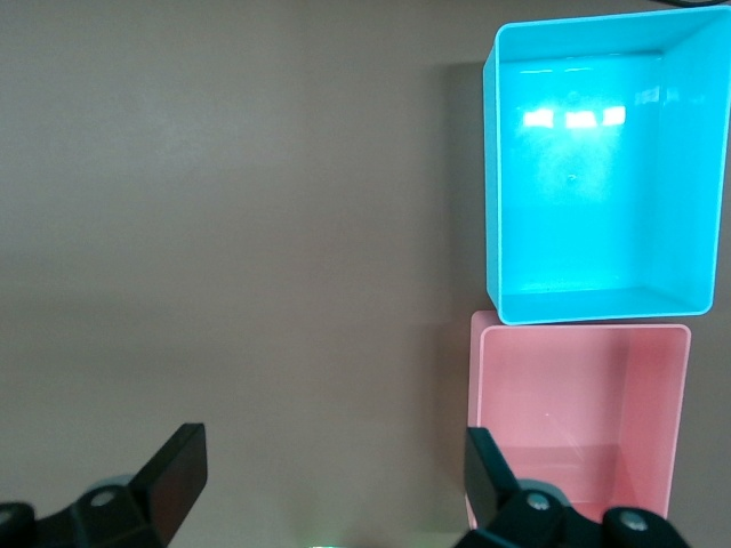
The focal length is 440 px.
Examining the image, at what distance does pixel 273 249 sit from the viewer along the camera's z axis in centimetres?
59.6

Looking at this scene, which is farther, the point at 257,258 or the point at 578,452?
the point at 578,452

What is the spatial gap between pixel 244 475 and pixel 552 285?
0.525m

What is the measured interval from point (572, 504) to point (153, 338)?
2.167 feet

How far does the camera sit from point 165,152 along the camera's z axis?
0.575 metres

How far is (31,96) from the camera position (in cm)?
56.7

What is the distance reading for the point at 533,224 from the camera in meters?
0.582

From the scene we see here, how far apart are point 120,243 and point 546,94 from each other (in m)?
0.593

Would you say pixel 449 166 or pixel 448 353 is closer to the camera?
pixel 449 166

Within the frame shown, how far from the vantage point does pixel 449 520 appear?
66.6cm

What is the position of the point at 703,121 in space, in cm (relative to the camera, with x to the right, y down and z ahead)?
(37.1, -17.1, 48.6)

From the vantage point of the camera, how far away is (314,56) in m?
0.548

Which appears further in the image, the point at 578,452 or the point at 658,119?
the point at 578,452

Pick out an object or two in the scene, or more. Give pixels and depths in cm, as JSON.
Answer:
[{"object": "blue bin", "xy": [604, 171], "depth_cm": 56.6}, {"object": "empty pink bin", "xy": [583, 424], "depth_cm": 63.1}]

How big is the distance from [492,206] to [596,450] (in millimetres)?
401

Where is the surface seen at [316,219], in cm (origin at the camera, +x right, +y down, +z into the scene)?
(-6.8, -7.4, 58.6)

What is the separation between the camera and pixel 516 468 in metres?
0.647

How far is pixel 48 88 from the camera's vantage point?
0.564 metres
